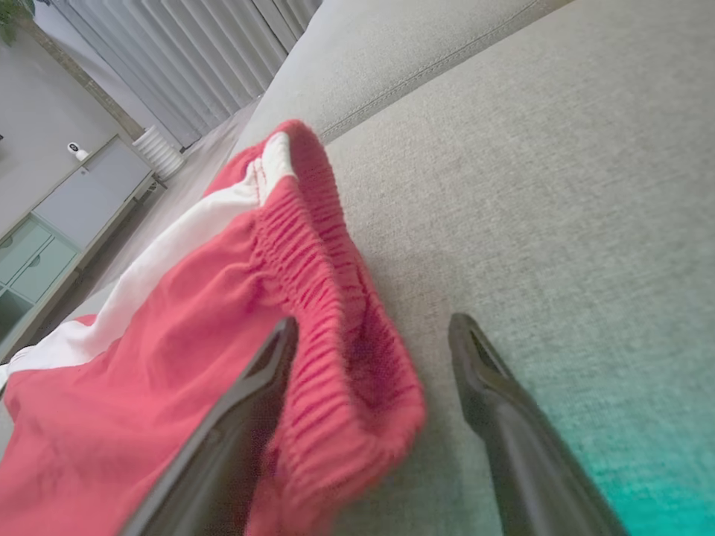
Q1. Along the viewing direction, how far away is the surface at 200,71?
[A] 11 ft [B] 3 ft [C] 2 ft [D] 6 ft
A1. A

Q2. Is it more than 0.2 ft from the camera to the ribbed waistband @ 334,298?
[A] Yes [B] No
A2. A

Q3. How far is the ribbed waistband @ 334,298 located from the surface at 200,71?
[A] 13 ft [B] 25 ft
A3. A

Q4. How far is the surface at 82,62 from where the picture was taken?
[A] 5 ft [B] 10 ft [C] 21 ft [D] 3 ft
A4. B

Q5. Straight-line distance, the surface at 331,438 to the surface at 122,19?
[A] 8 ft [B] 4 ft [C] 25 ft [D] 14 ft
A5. D

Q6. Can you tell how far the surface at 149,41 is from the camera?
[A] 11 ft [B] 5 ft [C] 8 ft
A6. A

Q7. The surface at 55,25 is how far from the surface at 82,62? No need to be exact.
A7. 1 ft

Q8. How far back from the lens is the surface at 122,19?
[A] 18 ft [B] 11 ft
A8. B

